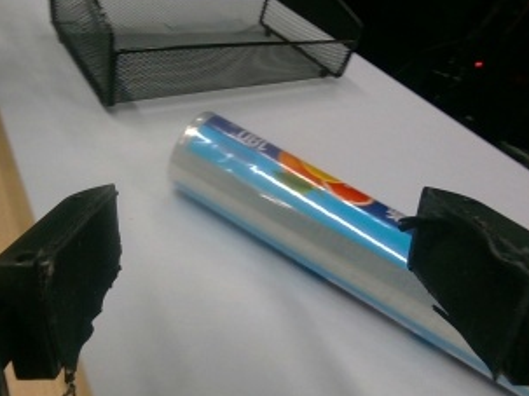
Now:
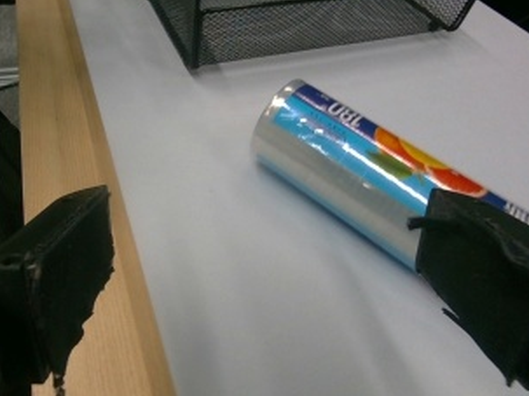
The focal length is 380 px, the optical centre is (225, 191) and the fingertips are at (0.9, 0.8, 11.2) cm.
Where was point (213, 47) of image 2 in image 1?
[128, 86]
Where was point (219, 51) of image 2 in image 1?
[133, 89]
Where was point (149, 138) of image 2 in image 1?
[64, 171]
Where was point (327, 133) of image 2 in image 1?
[237, 157]
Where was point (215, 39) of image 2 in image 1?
[129, 78]
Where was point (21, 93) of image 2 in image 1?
out of view
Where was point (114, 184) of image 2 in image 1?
[27, 218]
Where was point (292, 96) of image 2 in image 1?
[204, 125]
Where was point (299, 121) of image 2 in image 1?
[211, 147]
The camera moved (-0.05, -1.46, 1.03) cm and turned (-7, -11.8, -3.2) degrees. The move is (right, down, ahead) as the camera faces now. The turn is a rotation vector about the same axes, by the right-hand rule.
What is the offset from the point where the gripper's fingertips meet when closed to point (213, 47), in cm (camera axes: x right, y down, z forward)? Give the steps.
Match in image 1: (128, 86)
Lens distortion: small
Corrected for the turn = (128, 86) rotated by (7, 11.8, 3.2) degrees = (213, 35)
Parallax in y = 35 - 47 = -12 px
Pixels from centre = 35 - 191 = -156 px
Depth = (focal length × move down - pixels from centre × move ahead) / parallax = (380 × (-1.46) - (-156) × 1.03) / (-12) = (-554.8 - (-160.68)) / (-12) = -394.12 / (-12) = 32.8 cm
Right of the camera = (x - centre x) × depth / focal length = (213 - 225) × 32.8 / 380 = -1.0 cm
Down from the camera = (y - centre y) × depth / focal length = (47 - 191) × 32.8 / 380 = -12.4 cm
From the fingertips = (right, down, depth) - fingertips = (-1.0, -12.4, 32.8) - (0.9, 0.8, 11.2) = (-1.9, -13.2, 21.6) cm
Would closing now pinch that exact spot? no
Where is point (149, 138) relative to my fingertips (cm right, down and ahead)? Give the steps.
Match in image 1: (64, 171)
Lens distortion: small
Corrected for the turn = (64, 171) rotated by (7, 11.8, 3.2) degrees = (151, 120)
Parallax in y = 120 - 138 = -18 px
Pixels from centre = 120 - 191 = -71 px
Depth = (focal length × move down - pixels from centre × move ahead) / parallax = (380 × (-1.46) - (-71) × 1.03) / (-18) = (-554.8 - (-73.13)) / (-18) = -481.67 / (-18) = 26.8 cm
Right of the camera = (x - centre x) × depth / focal length = (149 - 225) × 26.8 / 380 = -5.4 cm
Down from the camera = (y - centre y) × depth / focal length = (138 - 191) × 26.8 / 380 = -3.7 cm
From the fingertips = (right, down, depth) - fingertips = (-5.4, -3.7, 26.8) - (0.9, 0.8, 11.2) = (-6.3, -4.5, 15.6) cm
Would closing now pinch that exact spot? no
